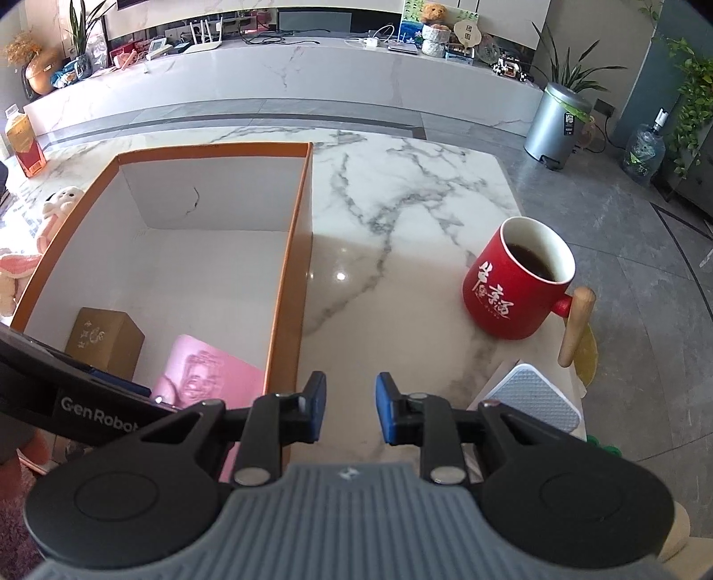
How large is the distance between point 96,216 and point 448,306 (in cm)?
36.6

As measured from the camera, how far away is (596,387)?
0.70 m

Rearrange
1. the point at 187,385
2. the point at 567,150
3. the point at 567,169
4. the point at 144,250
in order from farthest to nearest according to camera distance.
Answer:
the point at 567,169 → the point at 567,150 → the point at 144,250 → the point at 187,385

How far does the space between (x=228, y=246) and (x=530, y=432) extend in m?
0.34

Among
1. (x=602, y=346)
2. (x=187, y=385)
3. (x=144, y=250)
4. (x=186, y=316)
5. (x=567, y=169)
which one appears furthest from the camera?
(x=567, y=169)

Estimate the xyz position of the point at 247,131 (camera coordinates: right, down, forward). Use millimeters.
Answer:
(-177, -289, 502)

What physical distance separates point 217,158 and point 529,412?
1.100ft

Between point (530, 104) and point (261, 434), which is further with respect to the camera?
point (530, 104)

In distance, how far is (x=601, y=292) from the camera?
90.5cm

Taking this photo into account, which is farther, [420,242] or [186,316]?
[420,242]

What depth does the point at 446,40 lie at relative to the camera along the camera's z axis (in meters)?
1.23

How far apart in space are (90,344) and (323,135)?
456 mm

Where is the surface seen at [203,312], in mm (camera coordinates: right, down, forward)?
(-141, 11, 299)

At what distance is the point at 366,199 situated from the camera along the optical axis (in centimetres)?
41.1

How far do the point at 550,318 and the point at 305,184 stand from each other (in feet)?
0.95

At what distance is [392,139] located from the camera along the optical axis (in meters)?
0.51

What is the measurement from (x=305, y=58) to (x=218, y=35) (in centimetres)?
57.1

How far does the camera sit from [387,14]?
128.0 cm

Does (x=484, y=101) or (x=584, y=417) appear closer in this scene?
(x=584, y=417)

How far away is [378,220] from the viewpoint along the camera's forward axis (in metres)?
0.39

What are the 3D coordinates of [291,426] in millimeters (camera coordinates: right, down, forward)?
(-17, 35, 88)

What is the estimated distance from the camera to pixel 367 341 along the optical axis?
299 mm

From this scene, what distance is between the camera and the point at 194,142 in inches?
18.88
